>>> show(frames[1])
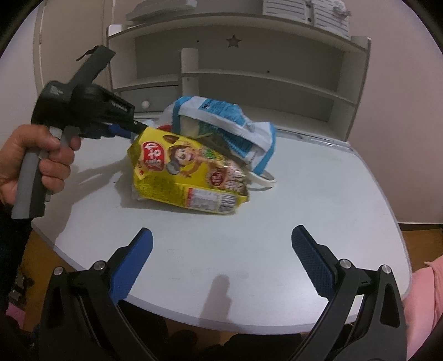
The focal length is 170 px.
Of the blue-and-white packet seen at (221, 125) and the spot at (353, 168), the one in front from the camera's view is the blue-and-white packet seen at (221, 125).
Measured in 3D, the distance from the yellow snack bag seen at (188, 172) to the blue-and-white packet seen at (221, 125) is 3 inches.
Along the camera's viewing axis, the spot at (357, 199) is 9 inches out.
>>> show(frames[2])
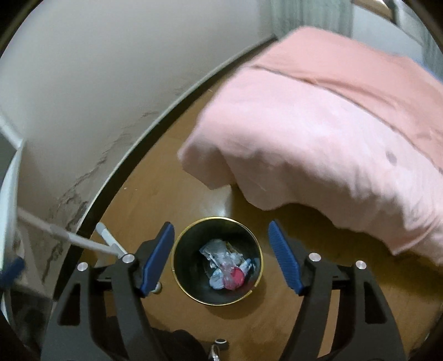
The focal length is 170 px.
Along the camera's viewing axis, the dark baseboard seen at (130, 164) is 36 inches out.
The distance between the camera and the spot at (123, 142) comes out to 33 inches.
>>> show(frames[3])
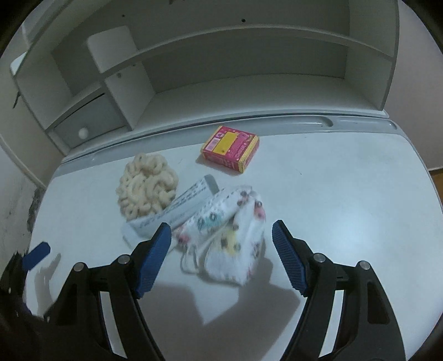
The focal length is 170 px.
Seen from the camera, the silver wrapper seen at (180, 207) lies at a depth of 6 inches.
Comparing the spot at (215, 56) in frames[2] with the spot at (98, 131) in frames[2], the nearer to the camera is the spot at (98, 131) in frames[2].
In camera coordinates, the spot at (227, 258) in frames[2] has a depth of 23 inches.
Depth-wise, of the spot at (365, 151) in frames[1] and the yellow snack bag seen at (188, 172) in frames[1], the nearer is the yellow snack bag seen at (188, 172) in frames[1].
